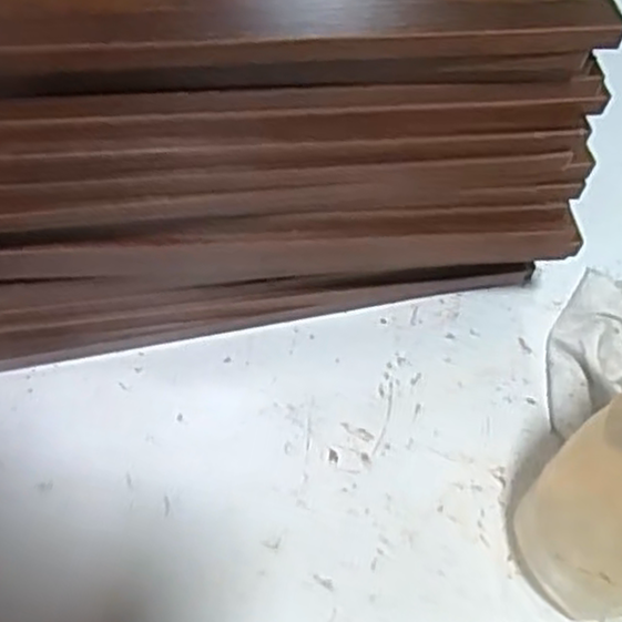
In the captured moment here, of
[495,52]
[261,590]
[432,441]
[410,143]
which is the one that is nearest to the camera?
[495,52]

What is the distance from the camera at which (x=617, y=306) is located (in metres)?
0.51

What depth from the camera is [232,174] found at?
374mm

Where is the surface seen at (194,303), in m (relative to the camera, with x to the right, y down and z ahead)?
(-0.069, -0.005, 0.470)

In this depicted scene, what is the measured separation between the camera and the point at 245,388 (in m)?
0.48

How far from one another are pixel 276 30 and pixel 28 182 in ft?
0.44

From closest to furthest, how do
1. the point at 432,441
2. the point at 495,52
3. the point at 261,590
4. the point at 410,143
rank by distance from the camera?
the point at 495,52, the point at 410,143, the point at 261,590, the point at 432,441

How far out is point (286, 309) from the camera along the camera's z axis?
49.2 cm

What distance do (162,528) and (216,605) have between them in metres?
0.05

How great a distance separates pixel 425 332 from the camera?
0.51 metres

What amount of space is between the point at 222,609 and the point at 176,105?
0.24 metres

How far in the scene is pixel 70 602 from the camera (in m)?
0.40

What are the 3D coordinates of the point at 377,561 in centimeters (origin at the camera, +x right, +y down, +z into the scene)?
(3.4, 12.8, 43.2)

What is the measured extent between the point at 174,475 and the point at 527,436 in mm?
203

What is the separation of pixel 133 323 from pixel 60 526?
117 mm

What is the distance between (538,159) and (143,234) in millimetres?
200

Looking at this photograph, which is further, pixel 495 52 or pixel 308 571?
pixel 308 571

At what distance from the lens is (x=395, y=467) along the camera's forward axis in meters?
0.46

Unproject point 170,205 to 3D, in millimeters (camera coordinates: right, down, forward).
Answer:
(-68, -51, 379)

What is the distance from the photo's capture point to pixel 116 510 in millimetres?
429

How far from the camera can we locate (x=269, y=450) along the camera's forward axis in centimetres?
45.9

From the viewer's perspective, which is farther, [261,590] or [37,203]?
[261,590]

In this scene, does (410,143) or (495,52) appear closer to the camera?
(495,52)
